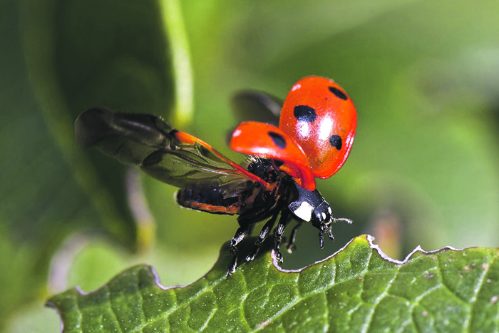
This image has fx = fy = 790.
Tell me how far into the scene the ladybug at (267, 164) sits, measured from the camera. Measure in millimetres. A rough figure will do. 36 mm
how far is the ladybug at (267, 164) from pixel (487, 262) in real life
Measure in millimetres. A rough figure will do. 11 mm
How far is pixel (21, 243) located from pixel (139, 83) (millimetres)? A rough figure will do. 13 mm
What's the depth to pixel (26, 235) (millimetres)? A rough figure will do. 46 mm
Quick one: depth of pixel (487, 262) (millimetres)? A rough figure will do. 30 mm
